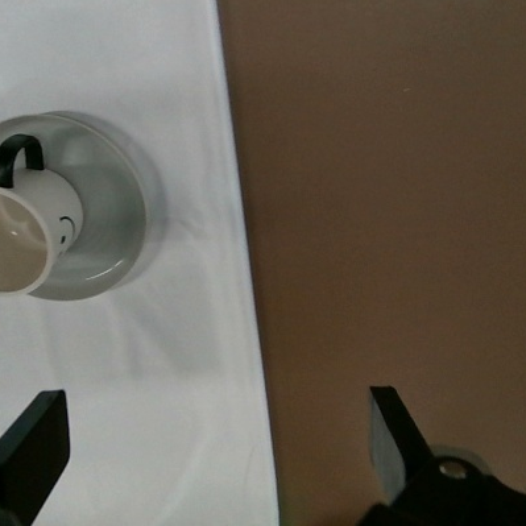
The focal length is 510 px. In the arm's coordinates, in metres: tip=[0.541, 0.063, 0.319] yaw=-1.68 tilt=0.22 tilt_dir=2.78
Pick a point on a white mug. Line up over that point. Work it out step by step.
White mug: pixel (4, 230)
Spot straight below the gripper: (255, 162)
Offset right in the picture: about -0.244 m
Offset up in the picture: about -0.063 m
Picture right, in the arm's axes = (cos(yaw), sin(yaw)) = (cos(-1.68), sin(-1.68)) = (-0.109, -0.994)
Picture up, in the arm's axes = (-sin(yaw), cos(yaw)) = (0.994, -0.109)
Move = offset right * picture right + offset up * picture up = -0.244 * (-0.109, -0.994) + (-0.063) * (0.994, -0.109) = (-0.036, 0.249) m
New position = tip + move = (0.541, 0.063) + (-0.036, 0.249) = (0.505, 0.312) m
Distance to move = sqrt((-0.036)^2 + 0.249^2) = 0.252 m
Lined up already (within 0.02 m)? 0.252 >= 0.02, so no
